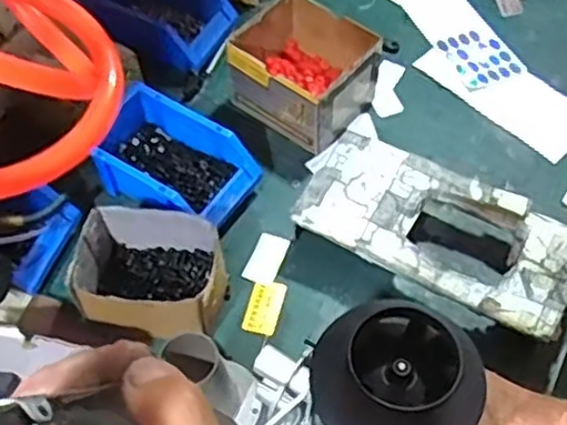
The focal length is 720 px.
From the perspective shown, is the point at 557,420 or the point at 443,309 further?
the point at 443,309

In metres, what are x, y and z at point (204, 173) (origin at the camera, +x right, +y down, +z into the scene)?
(-0.094, -0.046, 0.886)

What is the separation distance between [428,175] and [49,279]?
442 mm

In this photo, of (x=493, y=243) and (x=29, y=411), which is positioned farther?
(x=493, y=243)

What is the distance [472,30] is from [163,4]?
43.6cm

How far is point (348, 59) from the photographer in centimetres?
98.5

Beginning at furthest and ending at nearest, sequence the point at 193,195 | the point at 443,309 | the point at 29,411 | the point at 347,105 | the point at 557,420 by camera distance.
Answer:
the point at 347,105, the point at 193,195, the point at 443,309, the point at 557,420, the point at 29,411

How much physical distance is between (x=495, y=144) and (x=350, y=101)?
0.661 feet

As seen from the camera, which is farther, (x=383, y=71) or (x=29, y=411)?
(x=383, y=71)

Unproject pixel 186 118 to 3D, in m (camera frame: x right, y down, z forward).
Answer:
(-0.112, -0.109, 0.867)

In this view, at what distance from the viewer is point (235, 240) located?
33.93 inches

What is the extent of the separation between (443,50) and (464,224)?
295 mm

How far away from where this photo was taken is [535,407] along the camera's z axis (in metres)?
0.479

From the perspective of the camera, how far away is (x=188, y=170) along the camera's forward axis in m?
0.888

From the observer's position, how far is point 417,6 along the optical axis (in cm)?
107.5

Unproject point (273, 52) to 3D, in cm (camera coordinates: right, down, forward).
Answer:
(-1.2, -21.6, 100.3)

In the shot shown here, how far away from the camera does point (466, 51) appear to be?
102.6cm

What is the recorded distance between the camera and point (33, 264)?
2.631ft

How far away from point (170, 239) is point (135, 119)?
0.609ft

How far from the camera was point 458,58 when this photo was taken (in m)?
1.022

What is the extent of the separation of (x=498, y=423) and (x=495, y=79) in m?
0.637

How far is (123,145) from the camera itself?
2.965 ft

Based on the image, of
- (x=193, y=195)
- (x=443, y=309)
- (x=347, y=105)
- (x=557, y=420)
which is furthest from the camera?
(x=347, y=105)
